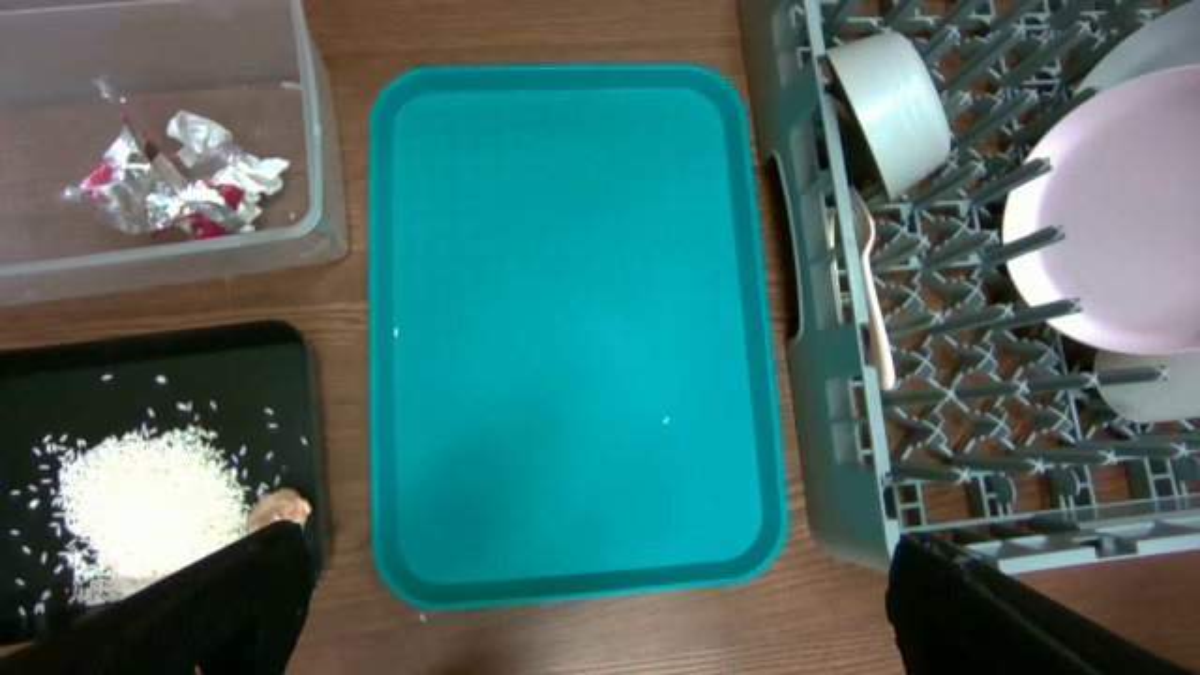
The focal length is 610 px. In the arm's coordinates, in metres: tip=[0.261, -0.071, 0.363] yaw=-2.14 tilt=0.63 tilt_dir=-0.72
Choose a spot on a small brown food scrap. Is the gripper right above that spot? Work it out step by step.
Small brown food scrap: at (282, 505)
Where the gripper would land: (545, 464)
Error right in the picture ≈ -0.182 m
Error up in the picture ≈ -0.030 m
Picture right, in the arm's axes = (cos(yaw), sin(yaw)) = (cos(-2.14), sin(-2.14)) = (-0.539, -0.842)
Picture up, in the arm's axes = (-sin(yaw), cos(yaw)) = (0.842, -0.539)
Move = error right * picture right + error up * picture up = -0.182 * (-0.539, -0.842) + (-0.030) * (0.842, -0.539) = (0.073, 0.169) m
Goal = tip + move = (0.261, -0.071) + (0.073, 0.169) = (0.334, 0.098) m
Length of the move = sqrt(0.073^2 + 0.169^2) = 0.184 m
Lined up (within 0.02 m)? 0.184 >= 0.02, so no
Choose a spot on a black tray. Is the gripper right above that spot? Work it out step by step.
Black tray: at (239, 366)
Where the gripper would land: (545, 464)
Error right in the picture ≈ -0.228 m
Error up in the picture ≈ 0.068 m
Picture right, in the arm's axes = (cos(yaw), sin(yaw)) = (cos(-2.14), sin(-2.14)) = (-0.539, -0.842)
Picture up, in the arm's axes = (-sin(yaw), cos(yaw)) = (0.842, -0.539)
Move = error right * picture right + error up * picture up = -0.228 * (-0.539, -0.842) + 0.068 * (0.842, -0.539) = (0.180, 0.155) m
Goal = tip + move = (0.261, -0.071) + (0.180, 0.155) = (0.441, 0.084) m
Length of the move = sqrt(0.180^2 + 0.155^2) = 0.238 m
Lined up (within 0.02 m)? 0.238 >= 0.02, so no
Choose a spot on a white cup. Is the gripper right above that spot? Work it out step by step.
White cup: at (885, 87)
Where the gripper would land: (545, 464)
Error right in the picture ≈ 0.207 m
Error up in the picture ≈ 0.243 m
Picture right, in the arm's axes = (cos(yaw), sin(yaw)) = (cos(-2.14), sin(-2.14)) = (-0.539, -0.842)
Picture up, in the arm's axes = (-sin(yaw), cos(yaw)) = (0.842, -0.539)
Move = error right * picture right + error up * picture up = 0.207 * (-0.539, -0.842) + 0.243 * (0.842, -0.539) = (0.093, -0.305) m
Goal = tip + move = (0.261, -0.071) + (0.093, -0.305) = (0.354, -0.376) m
Length of the move = sqrt(0.093^2 + (-0.305)^2) = 0.319 m
Lined up (within 0.02 m)? 0.319 >= 0.02, so no
